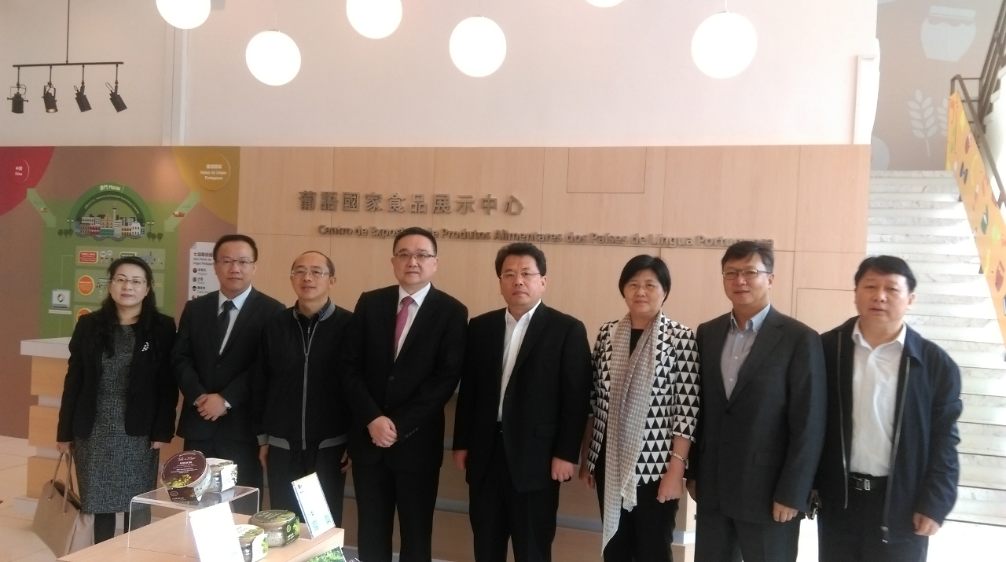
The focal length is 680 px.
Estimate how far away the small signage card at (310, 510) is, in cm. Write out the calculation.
Edge pixels: (303, 477), (323, 533)
Real size: about 18.1 cm
Size in pixels = sqrt((323 - 303)^2 + (533 - 477)^2) = 59 px
Distance from the camera = focal length * real size / size in pixels = 680 * 18.1 / 59 = 208.6 cm
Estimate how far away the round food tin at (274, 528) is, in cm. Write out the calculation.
Edge pixels: (248, 523), (299, 523)
Real size: about 14.9 cm
Size in pixels = 299 - 248 = 51 px
Distance from the camera = focal length * real size / size in pixels = 680 * 14.9 / 51 = 198.7 cm
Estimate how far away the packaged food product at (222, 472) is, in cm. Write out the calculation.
Edge pixels: (222, 458), (222, 491)
Real size: about 10.2 cm
Size in pixels = 491 - 458 = 33 px
Distance from the camera = focal length * real size / size in pixels = 680 * 10.2 / 33 = 210.2 cm
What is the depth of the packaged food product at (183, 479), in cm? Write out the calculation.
Edge pixels: (186, 450), (186, 501)
Real size: about 14.7 cm
Size in pixels = 501 - 450 = 51 px
Distance from the camera = focal length * real size / size in pixels = 680 * 14.7 / 51 = 196.0 cm
